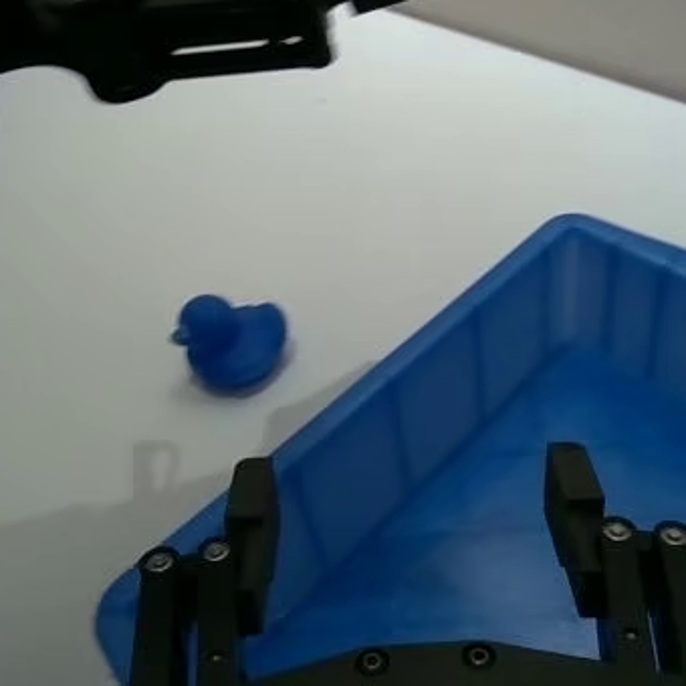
the dark blue doll physical width: 53 mm
the dark blue doll distance from lens: 370 mm
